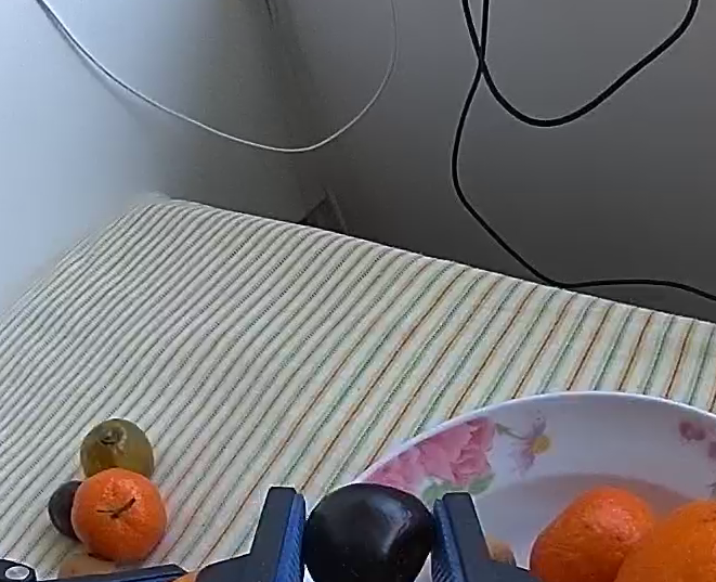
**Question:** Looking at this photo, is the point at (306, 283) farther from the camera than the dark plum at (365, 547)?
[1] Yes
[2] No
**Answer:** [1] Yes

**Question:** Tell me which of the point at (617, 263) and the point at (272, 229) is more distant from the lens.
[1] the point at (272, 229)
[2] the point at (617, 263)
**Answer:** [2] the point at (617, 263)

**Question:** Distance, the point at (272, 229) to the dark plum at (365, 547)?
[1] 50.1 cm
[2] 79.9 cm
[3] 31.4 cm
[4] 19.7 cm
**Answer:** [3] 31.4 cm

